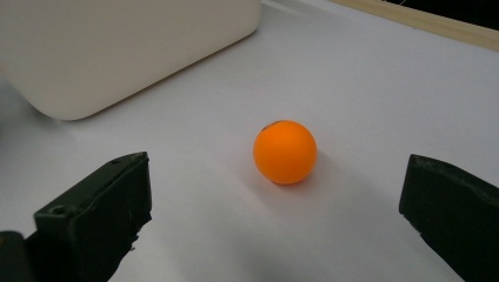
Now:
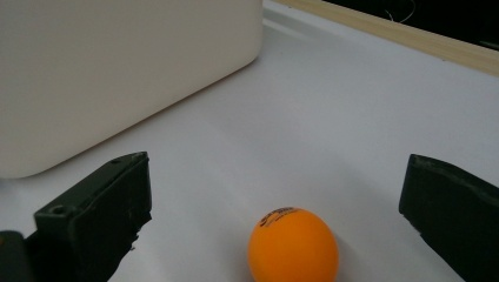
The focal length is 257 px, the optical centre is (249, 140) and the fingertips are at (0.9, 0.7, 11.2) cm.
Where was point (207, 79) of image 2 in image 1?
[216, 45]
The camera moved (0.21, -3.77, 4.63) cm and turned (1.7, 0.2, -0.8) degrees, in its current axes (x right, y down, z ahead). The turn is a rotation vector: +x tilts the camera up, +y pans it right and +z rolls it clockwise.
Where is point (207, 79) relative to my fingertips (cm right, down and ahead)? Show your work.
Match in image 1: (216, 45)
Lens distortion: small
Without the rotation = (216, 45) rotated by (-1.7, -0.2, 0.8) degrees = (217, 53)
Shift in y = 53 - 79 = -26 px
Pixels from centre = 53 - 140 = -87 px
Depth = (focal length · move down - pixels from centre · move ahead) / shift = (257 · (-3.77) - (-87) · 4.63) / (-26) = (-968.89 - (-402.81)) / (-26) = -566.08 / (-26) = 21.8 cm
Right of the camera = (x - centre x) · depth / focal length = (207 - 249) · 21.8 / 257 = -3.6 cm
Down from the camera = (y - centre y) · depth / focal length = (79 - 140) · 21.8 / 257 = -5.2 cm
Offset = (right, down, depth) - fingertips = (-3.6, -5.2, 21.8) - (0.9, 0.7, 11.2) = (-4.5, -5.9, 10.6) cm
Would the fingertips close on that exact spot? no
